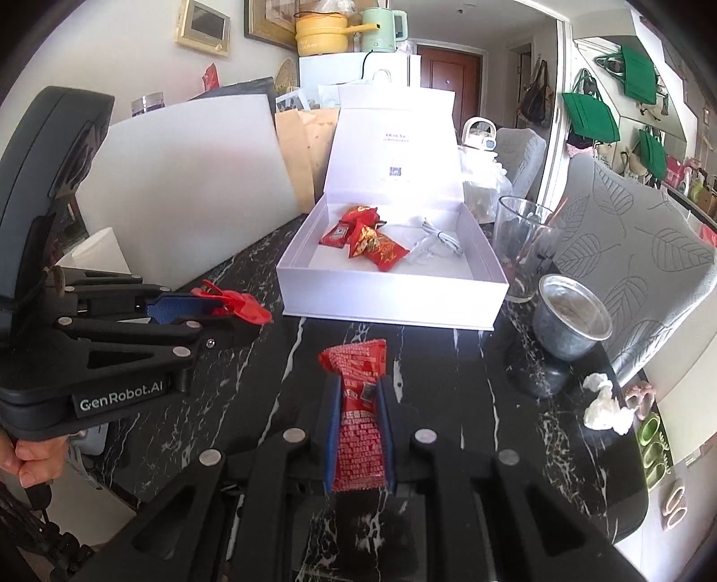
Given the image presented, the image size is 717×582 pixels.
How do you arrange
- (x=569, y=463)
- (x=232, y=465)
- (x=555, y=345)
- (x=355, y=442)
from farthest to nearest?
1. (x=555, y=345)
2. (x=569, y=463)
3. (x=355, y=442)
4. (x=232, y=465)

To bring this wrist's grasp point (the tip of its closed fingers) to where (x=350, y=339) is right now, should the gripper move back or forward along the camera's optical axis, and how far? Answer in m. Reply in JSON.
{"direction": "forward", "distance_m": 0.133}

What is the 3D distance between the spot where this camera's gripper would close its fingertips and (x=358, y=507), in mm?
98

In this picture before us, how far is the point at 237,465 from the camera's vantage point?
0.07 metres

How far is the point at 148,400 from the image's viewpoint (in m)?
0.07

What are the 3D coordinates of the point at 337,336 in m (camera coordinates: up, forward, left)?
(-0.026, 0.266, 0.018)

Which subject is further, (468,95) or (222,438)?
(468,95)

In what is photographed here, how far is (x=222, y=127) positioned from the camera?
0.983 feet

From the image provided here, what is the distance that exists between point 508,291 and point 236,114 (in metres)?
0.46

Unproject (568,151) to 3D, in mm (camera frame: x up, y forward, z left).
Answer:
(1115, 1263, -1492)

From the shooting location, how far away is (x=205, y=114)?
0.27m

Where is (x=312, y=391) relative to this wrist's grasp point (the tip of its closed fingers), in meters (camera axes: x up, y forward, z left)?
(-0.032, 0.091, 0.038)

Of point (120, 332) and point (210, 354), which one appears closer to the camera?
point (120, 332)

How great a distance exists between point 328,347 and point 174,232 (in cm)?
25.8

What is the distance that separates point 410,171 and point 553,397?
381mm

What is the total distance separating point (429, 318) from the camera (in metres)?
0.27

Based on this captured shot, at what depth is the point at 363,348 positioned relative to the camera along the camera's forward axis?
0.442ft

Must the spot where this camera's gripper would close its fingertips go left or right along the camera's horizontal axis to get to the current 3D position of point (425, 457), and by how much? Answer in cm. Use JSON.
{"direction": "right", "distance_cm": 1.8}

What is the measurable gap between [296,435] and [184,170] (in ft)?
1.20

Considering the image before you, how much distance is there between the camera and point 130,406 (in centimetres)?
6.2

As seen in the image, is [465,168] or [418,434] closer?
[418,434]

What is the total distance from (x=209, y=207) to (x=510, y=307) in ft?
1.37

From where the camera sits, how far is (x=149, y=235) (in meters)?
0.27

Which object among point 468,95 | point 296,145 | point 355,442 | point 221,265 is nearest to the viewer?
point 355,442

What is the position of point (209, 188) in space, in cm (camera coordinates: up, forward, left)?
(17.0, 31.8, 20.6)

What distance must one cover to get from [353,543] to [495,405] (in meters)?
0.16

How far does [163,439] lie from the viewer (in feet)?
0.57
